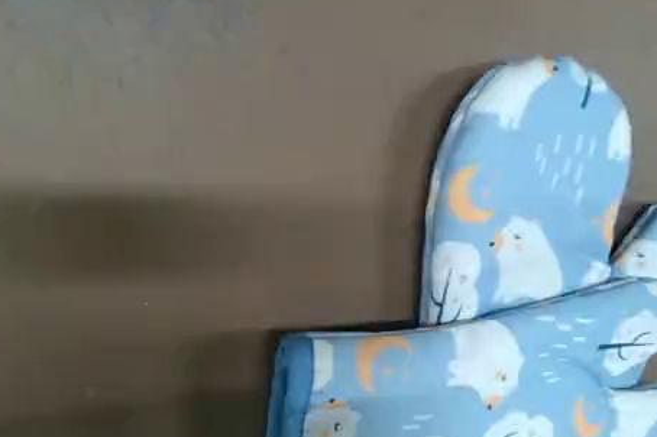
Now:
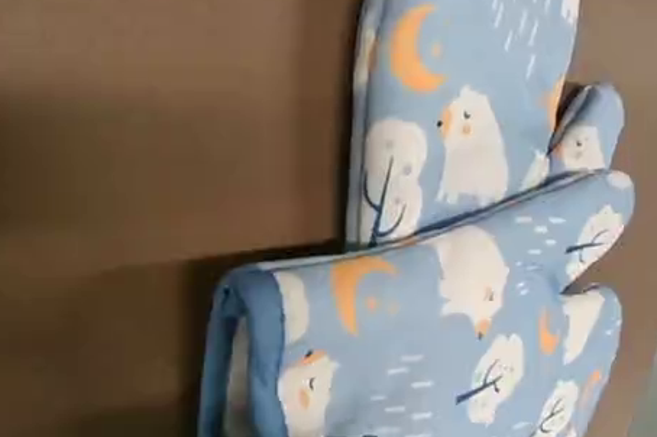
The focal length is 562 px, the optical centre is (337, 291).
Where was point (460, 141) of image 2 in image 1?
[513, 256]
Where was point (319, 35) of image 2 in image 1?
[401, 183]
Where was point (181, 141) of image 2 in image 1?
[300, 255]
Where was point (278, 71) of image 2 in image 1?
[370, 208]
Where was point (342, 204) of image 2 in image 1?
[417, 299]
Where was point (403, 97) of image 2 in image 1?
[459, 227]
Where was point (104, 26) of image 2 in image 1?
[258, 188]
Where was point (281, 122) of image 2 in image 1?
[371, 241]
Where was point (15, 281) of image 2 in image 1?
[191, 339]
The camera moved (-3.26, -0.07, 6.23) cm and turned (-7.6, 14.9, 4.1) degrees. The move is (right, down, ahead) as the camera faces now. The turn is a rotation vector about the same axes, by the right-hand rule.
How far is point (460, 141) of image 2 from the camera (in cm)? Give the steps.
Match in image 1: (513, 256)
Lens distortion: small
Corrected for the turn = (513, 256) rotated by (7.6, -14.9, -4.1) degrees = (358, 176)
Disparity in x = 358 - 460 = -102 px
Pixels from centre = 358 - 337 = 21 px
Depth = (focal length * move right - pixels from centre * move ahead) / disparity = (562 * (-3.26) - 21 * 6.23) / (-102) = (-1832.12 - 130.83) / (-102) = -1962.95 / (-102) = 19.2 cm
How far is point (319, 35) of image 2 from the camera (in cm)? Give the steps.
Match in image 1: (401, 183)
Lens distortion: small
Corrected for the turn = (401, 183) rotated by (7.6, -14.9, -4.1) degrees = (242, 103)
Disparity in x = 242 - 319 = -77 px
Pixels from centre = 242 - 337 = -95 px
Depth = (focal length * move right - pixels from centre * move ahead) / disparity = (562 * (-3.26) - (-95) * 6.23) / (-77) = (-1832.12 - (-591.85)) / (-77) = -1240.27 / (-77) = 16.1 cm
